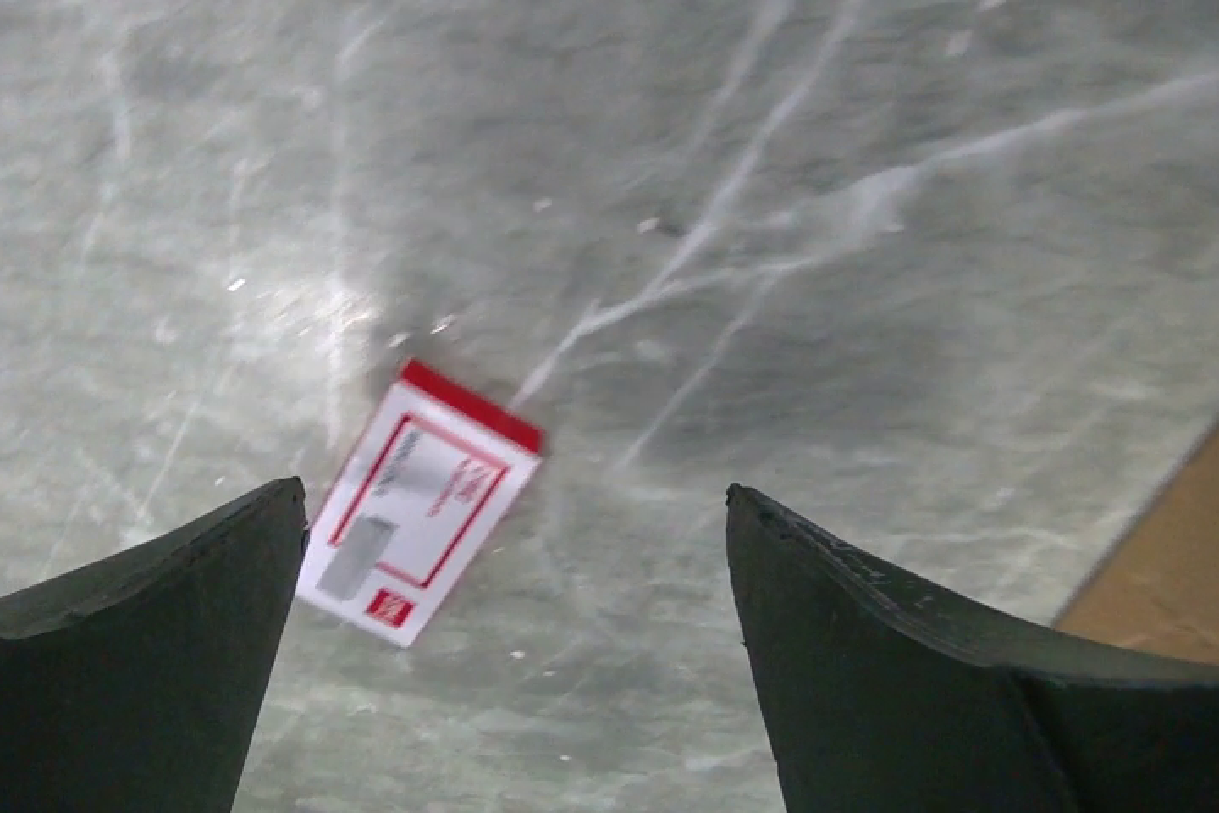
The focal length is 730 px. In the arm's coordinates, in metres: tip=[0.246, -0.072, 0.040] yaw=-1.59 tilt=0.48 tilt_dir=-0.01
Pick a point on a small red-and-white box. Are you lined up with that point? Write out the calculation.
Small red-and-white box: pixel (442, 461)
Spot straight below the gripper: (517, 453)
Gap right in the picture: about -0.018 m
Gap up in the picture: about -0.002 m
Picture right, in the arm's axes = (cos(yaw), sin(yaw)) = (cos(-1.59), sin(-1.59)) = (-0.019, -1.000)
Picture up, in the arm's axes = (-sin(yaw), cos(yaw)) = (1.000, -0.019)
Move = gap right * picture right + gap up * picture up = -0.018 * (-0.019, -1.000) + (-0.002) * (1.000, -0.019) = (-0.002, 0.018) m
New position = tip + move = (0.246, -0.072) + (-0.002, 0.018) = (0.244, -0.054) m
Distance to move = sqrt((-0.002)^2 + 0.018^2) = 0.018 m
Lined up (within 0.02 m)? 0.018 < 0.02, so yes
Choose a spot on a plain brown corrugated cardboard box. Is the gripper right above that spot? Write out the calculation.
Plain brown corrugated cardboard box: pixel (1170, 597)
Spot straight below the gripper: (517, 453)
Gap right in the picture: about 0.151 m
Gap up in the picture: about -0.029 m
Picture right, in the arm's axes = (cos(yaw), sin(yaw)) = (cos(-1.59), sin(-1.59)) = (-0.019, -1.000)
Picture up, in the arm's axes = (-sin(yaw), cos(yaw)) = (1.000, -0.019)
Move = gap right * picture right + gap up * picture up = 0.151 * (-0.019, -1.000) + (-0.029) * (1.000, -0.019) = (-0.032, -0.150) m
New position = tip + move = (0.246, -0.072) + (-0.032, -0.150) = (0.214, -0.222) m
Distance to move = sqrt((-0.032)^2 + (-0.150)^2) = 0.153 m
Lined up (within 0.02 m)? 0.153 >= 0.02, so no
